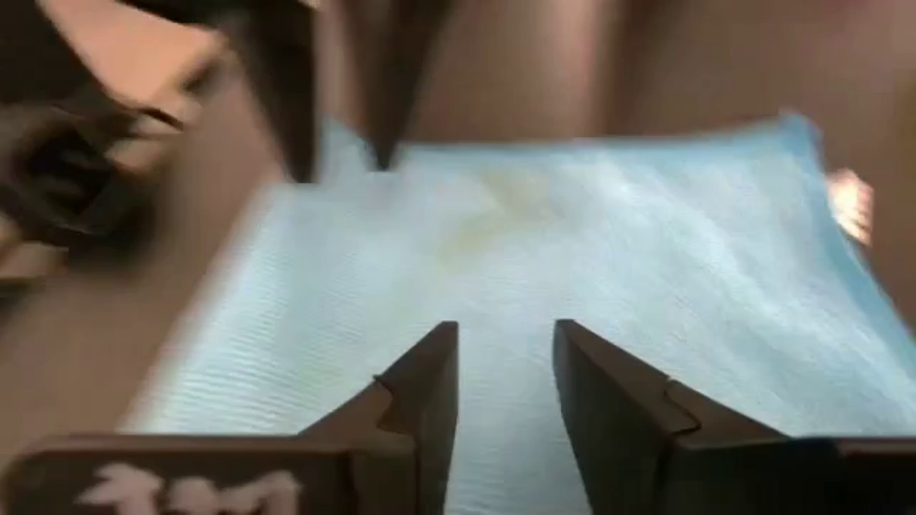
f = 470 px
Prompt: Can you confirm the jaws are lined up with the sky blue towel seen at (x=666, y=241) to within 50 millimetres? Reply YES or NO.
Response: NO

